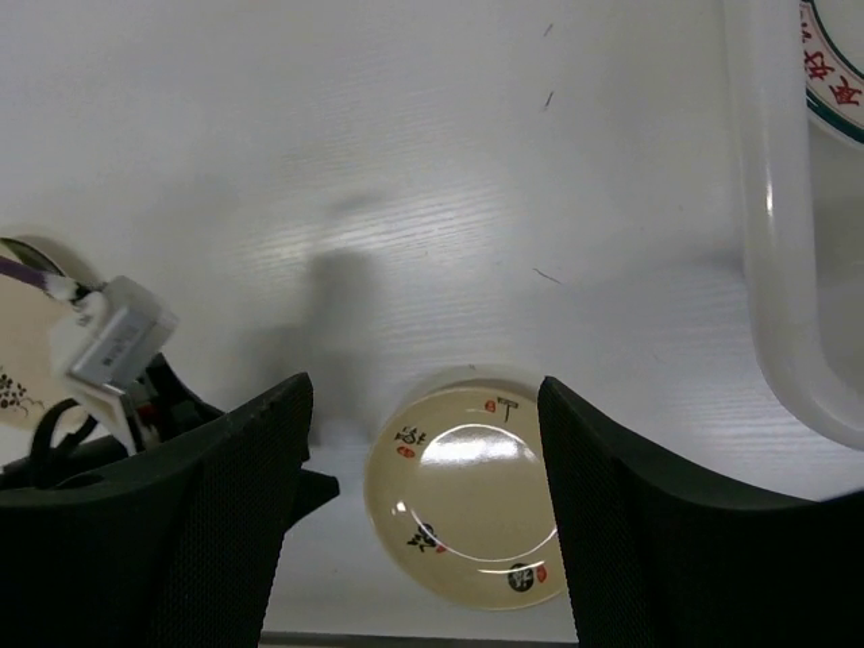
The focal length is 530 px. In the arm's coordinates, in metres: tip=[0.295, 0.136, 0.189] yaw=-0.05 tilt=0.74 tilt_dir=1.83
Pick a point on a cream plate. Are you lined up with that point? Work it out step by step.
Cream plate: pixel (456, 489)
Going straight down, the gripper lands at: (516, 303)
Error right in the picture ≈ -0.036 m
Error up in the picture ≈ -0.123 m
Picture right, in the arm's axes = (cos(yaw), sin(yaw)) = (cos(-0.05), sin(-0.05)) = (0.999, -0.050)
Picture up, in the arm's axes = (-sin(yaw), cos(yaw)) = (0.050, 0.999)
Move = error right × picture right + error up × picture up = -0.036 × (0.999, -0.050) + (-0.123) × (0.050, 0.999) = (-0.042, -0.121) m
Goal = tip + move = (0.295, 0.136) + (-0.042, -0.121) = (0.253, 0.015) m
Length of the move = √((-0.042)² + (-0.121)²) = 0.128 m
Lined up (within 0.02 m)? 0.128 ≥ 0.02, so no
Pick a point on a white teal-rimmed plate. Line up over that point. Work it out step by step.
White teal-rimmed plate: pixel (832, 23)
Going straight down, the gripper lands at: (516, 303)
Error right in the picture ≈ 0.147 m
Error up in the picture ≈ 0.140 m
Picture right, in the arm's axes = (cos(yaw), sin(yaw)) = (cos(-0.05), sin(-0.05)) = (0.999, -0.050)
Picture up, in the arm's axes = (-sin(yaw), cos(yaw)) = (0.050, 0.999)
Move = error right × picture right + error up × picture up = 0.147 × (0.999, -0.050) + 0.140 × (0.050, 0.999) = (0.154, 0.133) m
Goal = tip + move = (0.295, 0.136) + (0.154, 0.133) = (0.449, 0.269) m
Length of the move = √(0.154² + 0.133²) = 0.203 m
Lined up already (within 0.02 m)? 0.203 ≥ 0.02, so no
